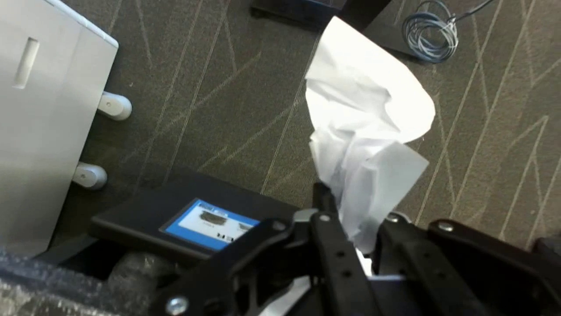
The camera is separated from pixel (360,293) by 3.1 inches.
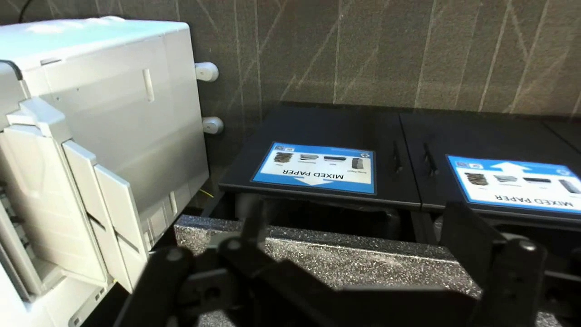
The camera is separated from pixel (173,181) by 48.4 inches.
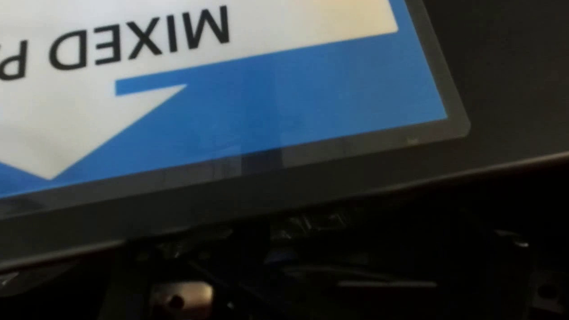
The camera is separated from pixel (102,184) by 4.6 inches.
